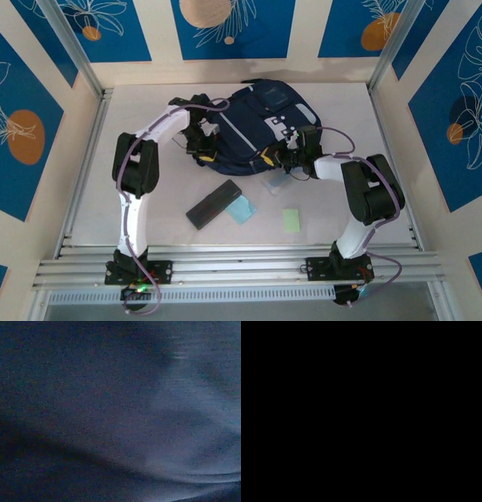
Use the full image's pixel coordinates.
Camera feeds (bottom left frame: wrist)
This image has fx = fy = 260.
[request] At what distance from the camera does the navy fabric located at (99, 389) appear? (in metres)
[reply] About 0.071 metres.
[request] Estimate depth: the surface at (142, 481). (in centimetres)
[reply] 9.4 centimetres.
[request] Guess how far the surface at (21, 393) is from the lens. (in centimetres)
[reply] Close to 6.4 centimetres.
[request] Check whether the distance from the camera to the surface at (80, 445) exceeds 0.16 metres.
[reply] no
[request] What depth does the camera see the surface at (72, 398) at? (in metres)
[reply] 0.069 metres.
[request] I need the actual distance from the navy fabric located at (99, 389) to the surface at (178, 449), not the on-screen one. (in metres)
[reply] ~0.040 metres
